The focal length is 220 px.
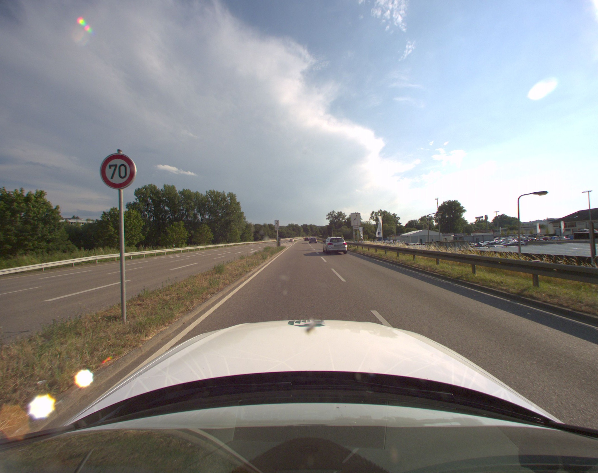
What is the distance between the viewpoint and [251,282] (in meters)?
7.57

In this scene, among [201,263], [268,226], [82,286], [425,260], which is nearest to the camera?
[82,286]

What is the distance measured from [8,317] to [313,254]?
1598 cm

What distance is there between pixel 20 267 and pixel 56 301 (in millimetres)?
19394

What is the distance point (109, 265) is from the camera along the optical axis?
753 inches

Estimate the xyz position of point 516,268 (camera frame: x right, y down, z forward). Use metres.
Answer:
(5.42, 0.82, 5.69)

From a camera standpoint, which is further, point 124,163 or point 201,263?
point 201,263

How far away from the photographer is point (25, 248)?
27.6m

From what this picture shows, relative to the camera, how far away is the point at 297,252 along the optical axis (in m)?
21.6

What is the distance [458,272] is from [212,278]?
8364 millimetres

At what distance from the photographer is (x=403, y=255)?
14669 millimetres

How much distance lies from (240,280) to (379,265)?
23.7ft

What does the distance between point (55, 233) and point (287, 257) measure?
104ft

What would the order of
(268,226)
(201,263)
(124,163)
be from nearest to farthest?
(124,163)
(201,263)
(268,226)

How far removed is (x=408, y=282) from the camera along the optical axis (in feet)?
23.7

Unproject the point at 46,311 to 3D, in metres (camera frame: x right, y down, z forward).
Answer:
(-6.01, 1.75, 5.23)

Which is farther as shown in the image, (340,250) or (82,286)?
(340,250)

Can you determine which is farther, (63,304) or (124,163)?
(63,304)

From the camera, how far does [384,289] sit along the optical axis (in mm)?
6247

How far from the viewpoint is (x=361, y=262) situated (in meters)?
13.0

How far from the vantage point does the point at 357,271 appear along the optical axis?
978cm

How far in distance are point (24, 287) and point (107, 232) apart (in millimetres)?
35284

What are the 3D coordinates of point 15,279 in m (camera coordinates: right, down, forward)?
(-16.55, 2.52, 12.88)
